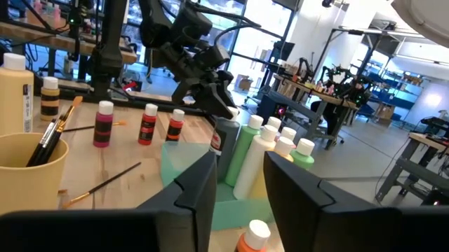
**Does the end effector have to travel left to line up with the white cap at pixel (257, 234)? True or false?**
false

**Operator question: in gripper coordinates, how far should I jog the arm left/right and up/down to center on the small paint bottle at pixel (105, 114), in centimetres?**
left: 25.4, down: 9.2

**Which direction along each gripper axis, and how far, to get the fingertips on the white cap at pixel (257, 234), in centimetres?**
right: 2.9, down: 15.4, forward: 10.3

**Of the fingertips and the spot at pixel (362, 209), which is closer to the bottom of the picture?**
the spot at pixel (362, 209)

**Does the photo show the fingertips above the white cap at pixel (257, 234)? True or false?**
true

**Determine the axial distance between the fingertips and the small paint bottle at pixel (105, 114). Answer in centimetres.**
35.0

